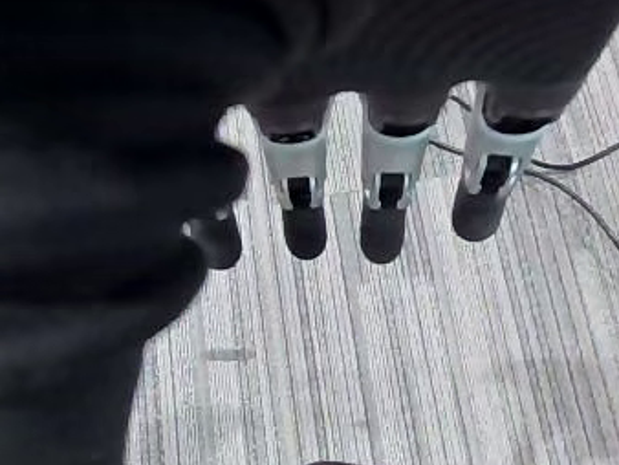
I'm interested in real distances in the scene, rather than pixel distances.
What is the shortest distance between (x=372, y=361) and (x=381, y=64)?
1.709 ft

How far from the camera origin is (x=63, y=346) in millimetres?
59

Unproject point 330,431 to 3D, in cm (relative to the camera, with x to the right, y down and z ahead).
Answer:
(2.1, 20.1, 56.4)

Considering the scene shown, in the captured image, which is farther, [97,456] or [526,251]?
[526,251]

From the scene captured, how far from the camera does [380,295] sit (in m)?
0.607

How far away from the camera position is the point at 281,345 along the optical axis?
0.591 meters

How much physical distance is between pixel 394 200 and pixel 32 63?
0.135 meters

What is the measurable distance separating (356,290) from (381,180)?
0.455 meters

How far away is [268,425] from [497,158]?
47.4cm

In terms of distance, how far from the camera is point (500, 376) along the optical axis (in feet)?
1.887

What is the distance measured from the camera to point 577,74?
4.11 inches

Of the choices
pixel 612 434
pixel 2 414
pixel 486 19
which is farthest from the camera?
pixel 612 434

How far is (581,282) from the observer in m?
0.601

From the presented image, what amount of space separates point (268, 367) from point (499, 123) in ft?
1.590

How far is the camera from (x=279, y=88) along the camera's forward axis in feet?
0.269

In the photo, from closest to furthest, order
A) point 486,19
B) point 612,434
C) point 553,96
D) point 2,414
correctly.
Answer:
point 2,414 < point 486,19 < point 553,96 < point 612,434

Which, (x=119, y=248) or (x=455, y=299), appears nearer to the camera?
(x=119, y=248)

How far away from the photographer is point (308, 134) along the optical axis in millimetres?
145

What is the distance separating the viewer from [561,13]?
8.6cm

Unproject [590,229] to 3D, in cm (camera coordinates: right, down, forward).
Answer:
(29.4, -0.1, 61.9)

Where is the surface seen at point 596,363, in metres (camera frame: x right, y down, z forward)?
(0.286, 0.132, 0.574)

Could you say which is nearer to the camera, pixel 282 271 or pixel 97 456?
pixel 97 456

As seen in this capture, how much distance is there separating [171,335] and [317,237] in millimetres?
427
